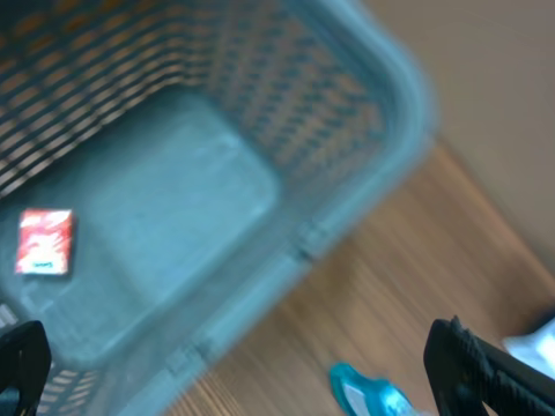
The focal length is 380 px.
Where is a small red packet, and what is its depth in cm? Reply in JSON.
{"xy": [44, 250], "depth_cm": 42.6}
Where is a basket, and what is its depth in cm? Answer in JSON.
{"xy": [216, 121], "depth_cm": 52.7}
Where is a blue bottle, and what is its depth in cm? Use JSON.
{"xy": [368, 398], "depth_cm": 39.4}
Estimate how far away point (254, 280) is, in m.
0.239
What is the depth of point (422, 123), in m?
0.280
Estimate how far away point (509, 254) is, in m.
0.590
